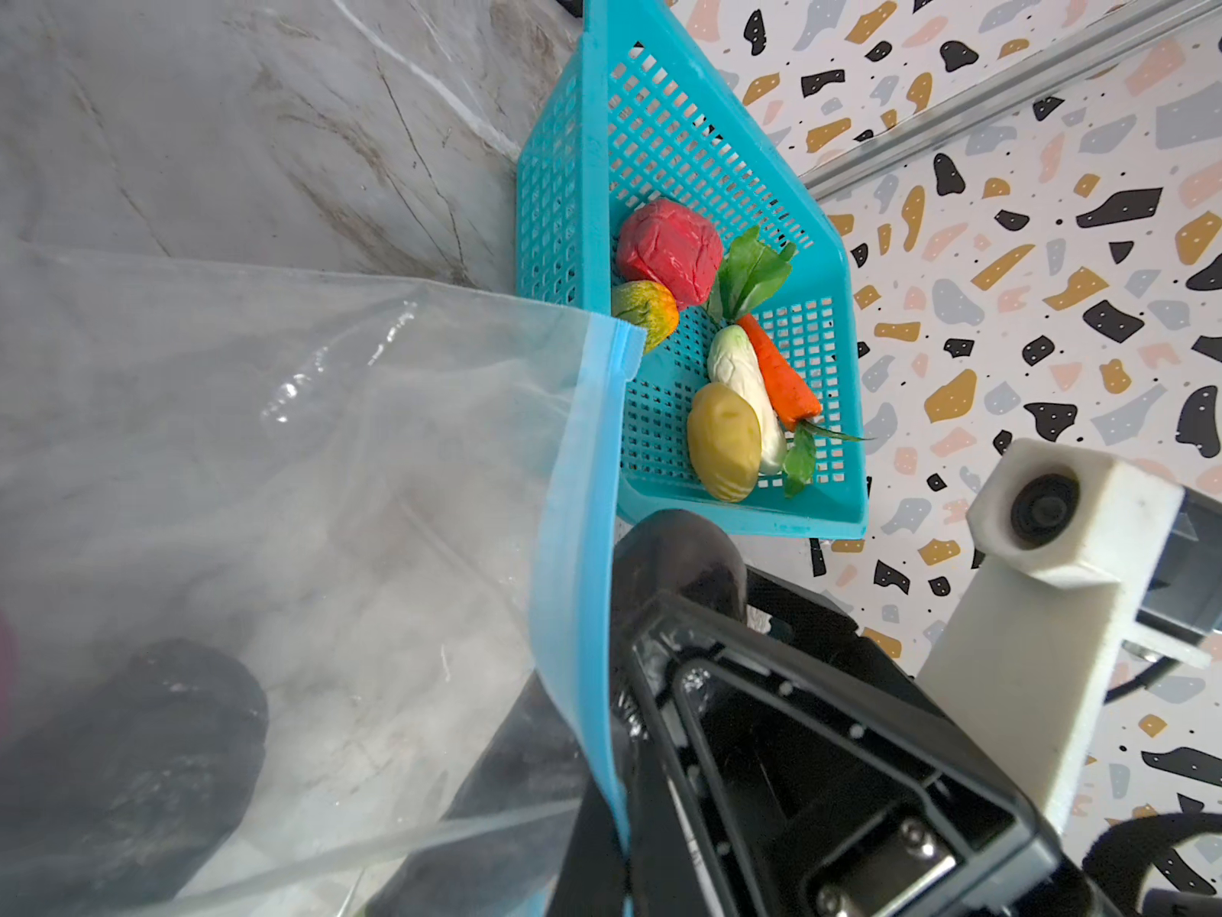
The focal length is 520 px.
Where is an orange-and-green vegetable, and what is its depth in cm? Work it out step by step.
Location: (643, 303)
Endpoints: (624, 284), (669, 335)
Span in the image = sqrt((669 - 624)^2 + (335 - 284)^2) = 68 px
True span: about 4.6 cm
Distance = focal length * true span / span in the image = 520 * 4.6 / 68 = 35.2 cm
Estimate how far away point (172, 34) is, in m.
0.201
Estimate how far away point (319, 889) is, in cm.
21.0
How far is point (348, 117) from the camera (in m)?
0.249
